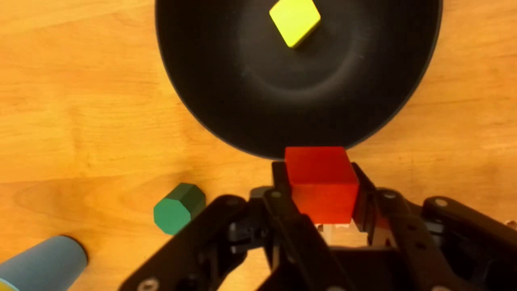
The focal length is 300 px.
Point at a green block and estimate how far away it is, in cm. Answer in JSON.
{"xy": [183, 203], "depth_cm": 26.7}
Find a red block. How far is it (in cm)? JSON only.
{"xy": [324, 182], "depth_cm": 13.9}
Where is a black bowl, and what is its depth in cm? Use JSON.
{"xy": [275, 96], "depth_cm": 25.2}
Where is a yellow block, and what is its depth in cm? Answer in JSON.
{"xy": [295, 14], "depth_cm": 20.4}
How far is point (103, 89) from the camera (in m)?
0.287
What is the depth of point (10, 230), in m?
0.370
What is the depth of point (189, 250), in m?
0.092
